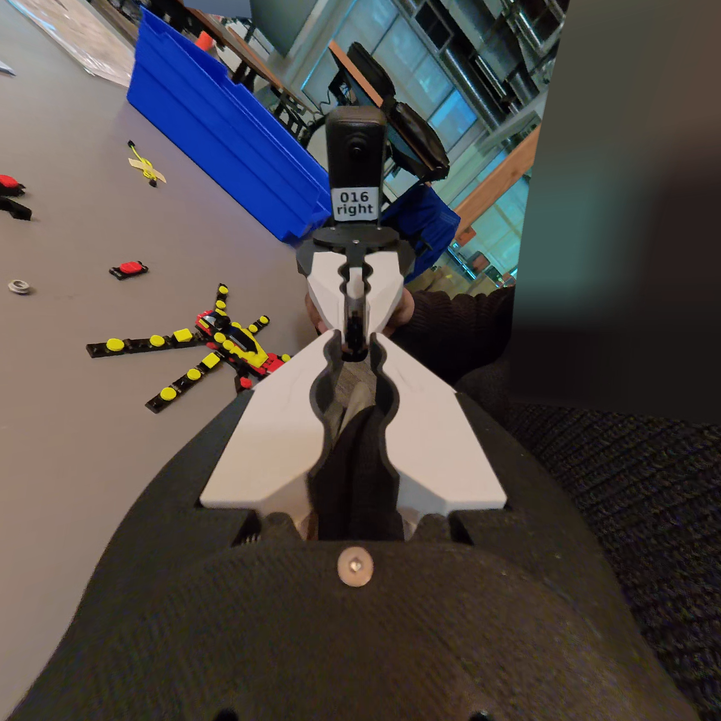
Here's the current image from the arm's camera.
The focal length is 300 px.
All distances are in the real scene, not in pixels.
From point column 660, row 631 to point column 314, row 507 it is 14.1 cm.
From point column 169, row 420 to point column 559, row 518 it is 19.7 cm.
From point column 260, row 41 to point column 305, row 160 it is 661.6 cm.
Looking at point column 660, row 631 and point column 169, row 420, the camera sits closer to point column 660, row 631.
In camera coordinates, point column 155, row 83 has a depth of 39.6 cm.
The camera is separated from point column 305, row 160 by 59.3 cm.
From where the picture was taken, point column 559, row 518 is about 6.1 cm away.
The depth offset of point column 260, row 41 relative to point column 314, row 507 is 483.1 cm.
